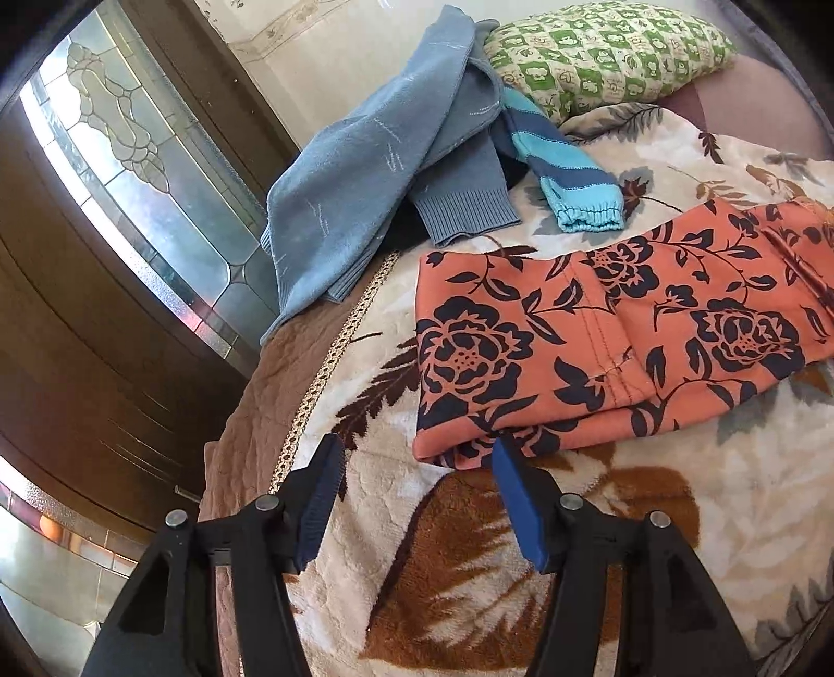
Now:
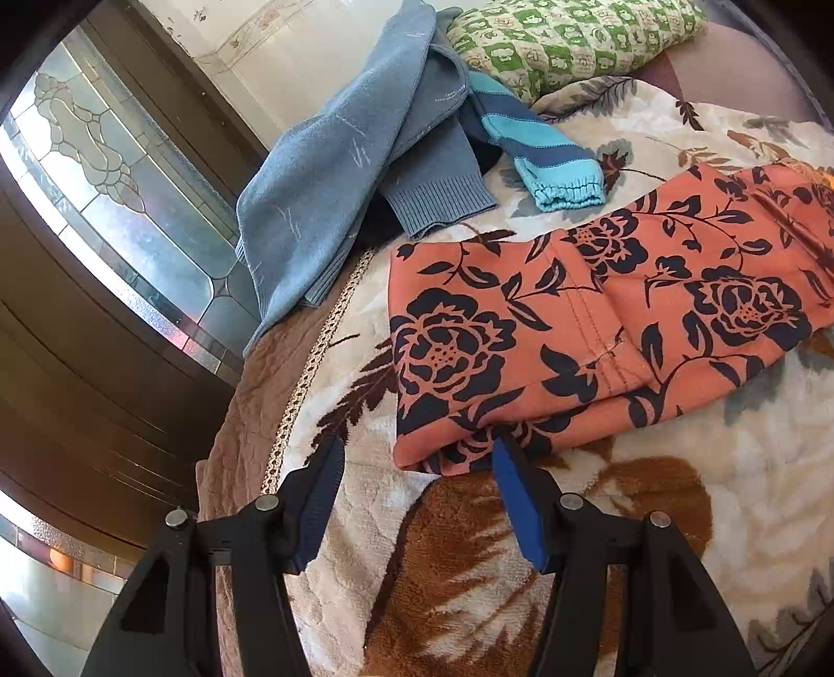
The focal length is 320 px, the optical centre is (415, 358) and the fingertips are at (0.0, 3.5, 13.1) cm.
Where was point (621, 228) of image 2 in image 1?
[636, 255]
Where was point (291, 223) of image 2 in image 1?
[320, 218]
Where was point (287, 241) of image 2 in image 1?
[313, 236]
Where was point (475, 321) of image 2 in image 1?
[496, 330]
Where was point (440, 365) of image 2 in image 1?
[462, 368]
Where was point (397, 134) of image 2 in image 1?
[432, 143]
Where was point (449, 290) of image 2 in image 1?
[473, 300]
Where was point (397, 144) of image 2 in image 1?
[431, 153]
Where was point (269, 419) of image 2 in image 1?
[285, 406]
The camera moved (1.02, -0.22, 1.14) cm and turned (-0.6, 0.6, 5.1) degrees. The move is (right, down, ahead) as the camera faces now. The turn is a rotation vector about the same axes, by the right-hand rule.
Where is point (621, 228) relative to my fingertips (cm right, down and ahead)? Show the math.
Same point in image 1: (636, 255)
Lens distortion: too large to triangulate
Depth by eye ~ 16.7 cm
Right of the camera ~ 13.6 cm
Down from the camera ~ -8.6 cm
Offset = (right, down, depth) - fingertips = (13.6, -8.6, 16.7) - (0.0, 3.5, 13.1) = (13.6, -12.1, 3.6) cm
Would the fingertips close on that exact spot? no
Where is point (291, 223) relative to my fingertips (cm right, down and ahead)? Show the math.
Same point in image 1: (320, 218)
Lens distortion: too large to triangulate
Depth by eye ~ 27.2 cm
Right of the camera ~ -12.0 cm
Down from the camera ~ -13.0 cm
Offset = (right, down, depth) - fingertips = (-12.0, -13.0, 27.2) - (0.0, 3.5, 13.1) = (-12.0, -16.5, 14.1) cm
Would the fingertips close on that exact spot? no
